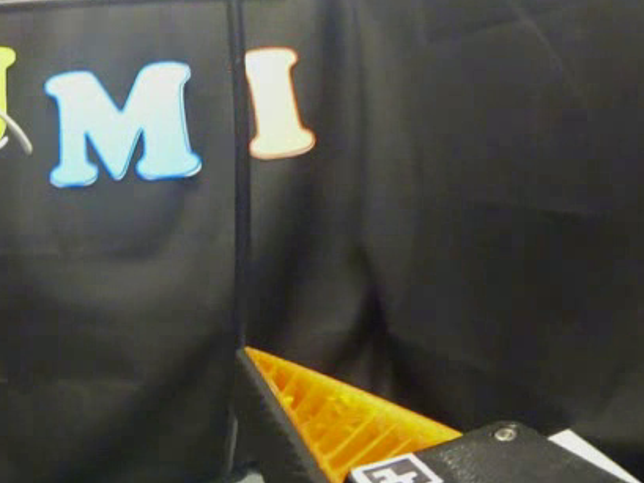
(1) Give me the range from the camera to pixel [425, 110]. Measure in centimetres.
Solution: 104.3 cm
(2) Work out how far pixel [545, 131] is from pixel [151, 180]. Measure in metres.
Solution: 0.809 m
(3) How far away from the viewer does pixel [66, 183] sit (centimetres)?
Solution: 97.6 cm
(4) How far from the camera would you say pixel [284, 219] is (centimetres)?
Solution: 119.9 cm
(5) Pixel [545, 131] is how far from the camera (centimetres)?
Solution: 79.5 cm
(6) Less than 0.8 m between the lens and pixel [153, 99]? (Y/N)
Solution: N
